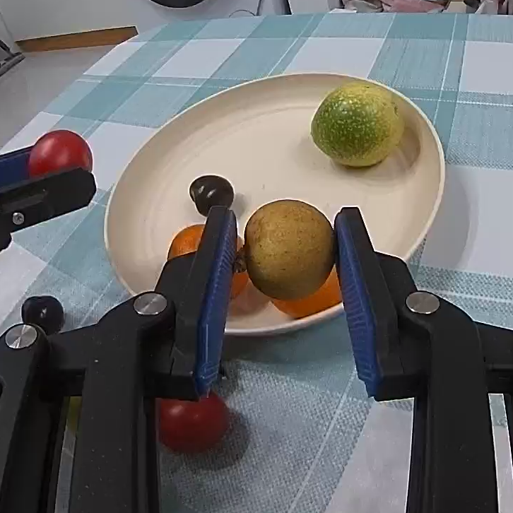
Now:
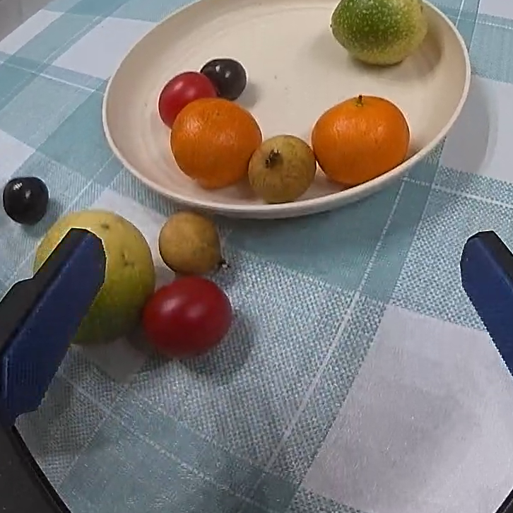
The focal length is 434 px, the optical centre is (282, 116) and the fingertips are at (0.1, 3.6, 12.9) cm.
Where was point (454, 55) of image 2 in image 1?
[430, 150]
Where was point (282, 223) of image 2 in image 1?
[275, 338]
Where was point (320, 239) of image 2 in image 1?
[310, 350]
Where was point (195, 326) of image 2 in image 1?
[199, 427]
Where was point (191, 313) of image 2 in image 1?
[195, 416]
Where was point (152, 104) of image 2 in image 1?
[150, 219]
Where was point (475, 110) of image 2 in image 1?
[456, 201]
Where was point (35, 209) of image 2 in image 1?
[52, 323]
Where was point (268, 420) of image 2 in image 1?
[270, 506]
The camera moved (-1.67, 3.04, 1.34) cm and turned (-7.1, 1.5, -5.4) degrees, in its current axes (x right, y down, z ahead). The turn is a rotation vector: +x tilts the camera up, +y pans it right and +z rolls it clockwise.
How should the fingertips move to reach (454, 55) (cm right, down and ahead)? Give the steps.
In image 1: (430, 150)
Lens distortion: too large to triangulate
Depth ≈ 21.1 cm
Right of the camera ≈ 8.9 cm
Down from the camera ≈ -3.2 cm
Offset = (right, down, depth) - fingertips = (8.9, -3.2, 21.1) - (0.1, 3.6, 12.9) = (8.8, -6.8, 8.2) cm
Is that point where the fingertips would close? no
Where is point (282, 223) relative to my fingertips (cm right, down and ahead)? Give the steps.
In image 1: (275, 338)
Lens distortion: too large to triangulate
Depth ≈ 18.0 cm
Right of the camera = (x - centre x) * depth / focal length = (282 - 282) * 18.0 / 434 = 0.0 cm
Down from the camera = (y - centre y) * depth / focal length = (223 - 116) * 18.0 / 434 = 4.4 cm
Offset = (right, down, depth) - fingertips = (0.0, 4.4, 18.0) - (0.1, 3.6, 12.9) = (-0.1, 0.8, 5.1) cm
Is that point where the fingertips would close? no
